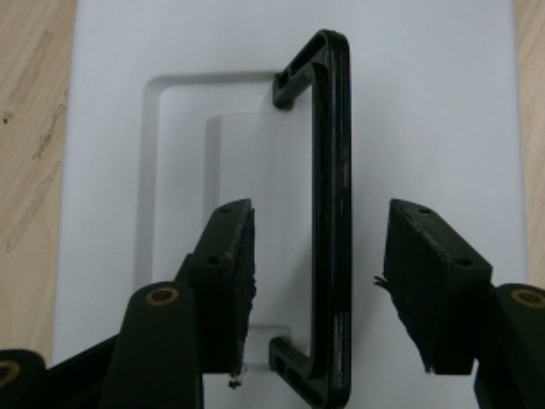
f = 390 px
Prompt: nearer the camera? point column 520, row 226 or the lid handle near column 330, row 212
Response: lid handle near column 330, row 212

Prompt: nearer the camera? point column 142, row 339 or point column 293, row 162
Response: point column 142, row 339

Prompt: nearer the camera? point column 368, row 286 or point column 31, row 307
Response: point column 368, row 286

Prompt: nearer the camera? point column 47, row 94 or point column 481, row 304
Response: point column 481, row 304

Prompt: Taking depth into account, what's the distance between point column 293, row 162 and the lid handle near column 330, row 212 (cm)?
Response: 6.7

